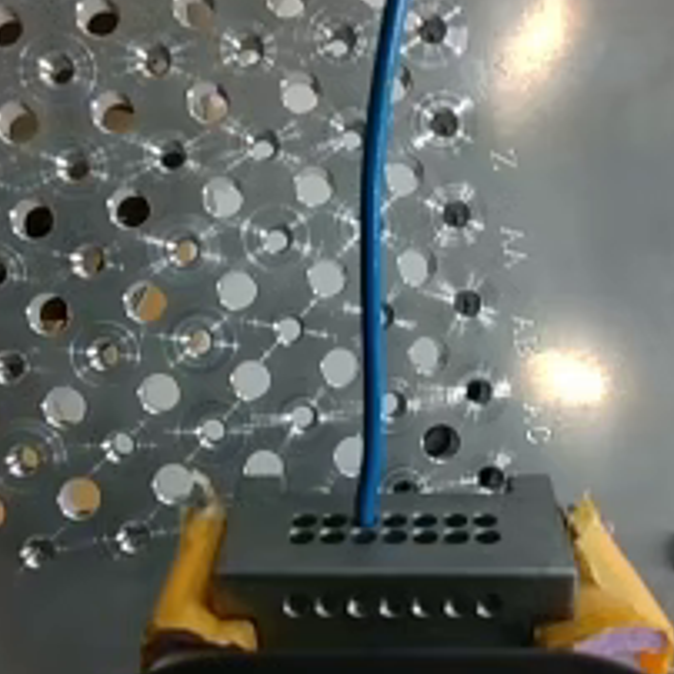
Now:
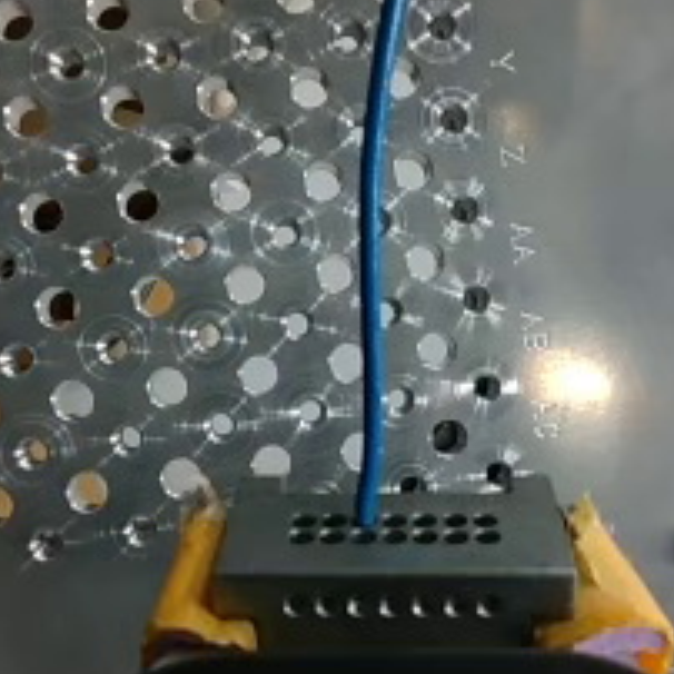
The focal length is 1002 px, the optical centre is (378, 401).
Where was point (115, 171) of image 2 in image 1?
[105, 177]
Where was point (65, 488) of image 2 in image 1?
[56, 495]
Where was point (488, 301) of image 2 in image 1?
[480, 305]
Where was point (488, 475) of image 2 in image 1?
[480, 479]
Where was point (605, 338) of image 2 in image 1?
[598, 342]
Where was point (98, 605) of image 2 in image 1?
[91, 611]
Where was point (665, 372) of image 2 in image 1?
[657, 375]
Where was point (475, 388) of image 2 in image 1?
[467, 392]
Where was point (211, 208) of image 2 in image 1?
[203, 213]
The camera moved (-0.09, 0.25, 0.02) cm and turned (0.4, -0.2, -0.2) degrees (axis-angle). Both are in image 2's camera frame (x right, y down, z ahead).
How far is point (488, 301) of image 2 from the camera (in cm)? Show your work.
Match in image 1: (480, 305)
Lens distortion: small
Without the rotation = (480, 305) rotated by (-0.4, 0.2, 0.2) degrees = (484, 312)
Disparity in y = 312 − 301 = 11 px
Pixels from centre = 312 − 401 = -89 px
Depth = (focal length × move down − pixels from centre × move ahead) ÷ disparity = (1002 × 0.25 − (-89) × 0.02) ÷ 11 = (250.5 − (-1.78)) ÷ 11 = 252.28 ÷ 11 = 22.9 cm
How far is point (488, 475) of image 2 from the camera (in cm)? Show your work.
Match in image 1: (480, 479)
Lens distortion: small
Without the rotation = (480, 479) rotated by (-0.4, 0.2, 0.2) degrees = (483, 486)
Disparity in y = 486 − 475 = 11 px
Pixels from centre = 486 − 401 = 85 px
Depth = (focal length × move down − pixels from centre × move ahead) ÷ disparity = (1002 × 0.25 − 85 × 0.02) ÷ 11 = (250.5 − 1.7) ÷ 11 = 248.8 ÷ 11 = 22.6 cm
